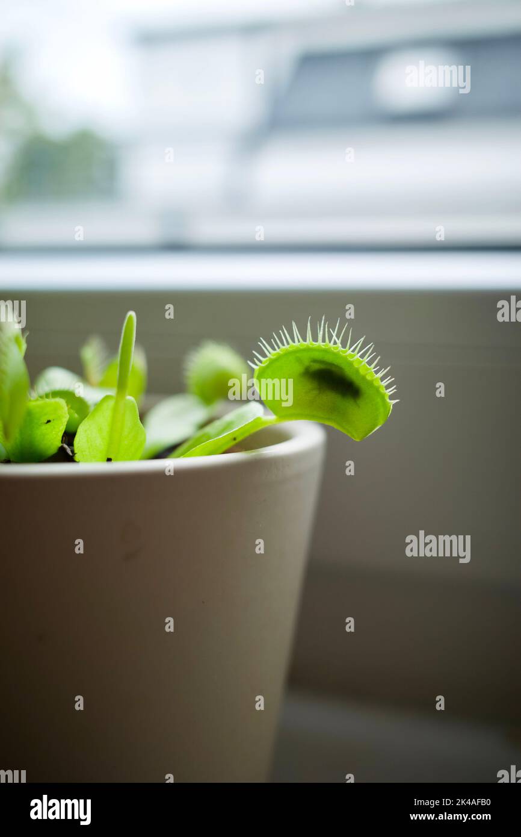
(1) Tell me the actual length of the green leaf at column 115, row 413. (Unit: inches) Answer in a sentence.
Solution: The actual length of the green leaf at column 115, row 413 is close to 1.0 in.
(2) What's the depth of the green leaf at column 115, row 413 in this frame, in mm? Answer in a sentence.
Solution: Relative to the camera, the green leaf at column 115, row 413 sits at a depth of 167 mm.
